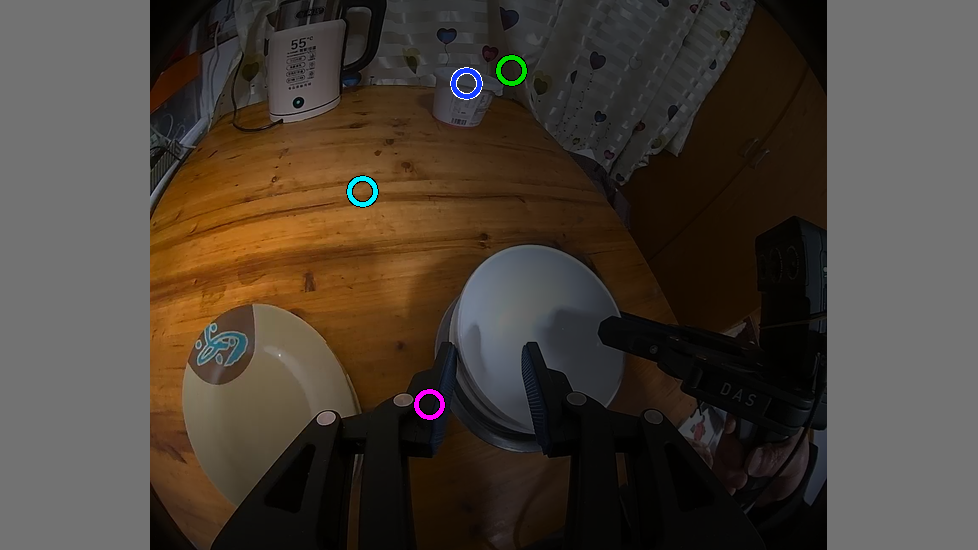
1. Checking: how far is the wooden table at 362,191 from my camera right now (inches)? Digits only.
9.8
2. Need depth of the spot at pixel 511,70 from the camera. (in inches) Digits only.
19.2
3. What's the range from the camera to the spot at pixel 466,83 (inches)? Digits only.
12.0
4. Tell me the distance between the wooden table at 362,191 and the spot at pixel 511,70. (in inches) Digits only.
21.0
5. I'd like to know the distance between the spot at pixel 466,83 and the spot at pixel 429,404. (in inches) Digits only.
16.1
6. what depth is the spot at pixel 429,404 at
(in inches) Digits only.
3.1
